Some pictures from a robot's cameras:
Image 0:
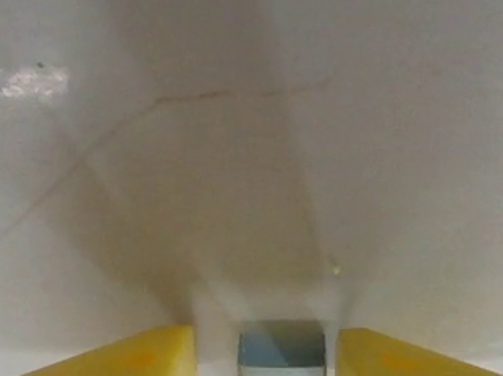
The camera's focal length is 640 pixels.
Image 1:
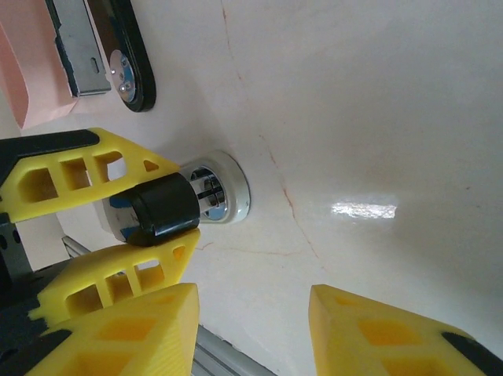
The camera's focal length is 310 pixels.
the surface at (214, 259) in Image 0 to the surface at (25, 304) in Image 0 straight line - 3 centimetres
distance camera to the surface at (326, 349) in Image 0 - 10 centimetres
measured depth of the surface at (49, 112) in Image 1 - 26 centimetres
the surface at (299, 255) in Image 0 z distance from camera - 9 centimetres
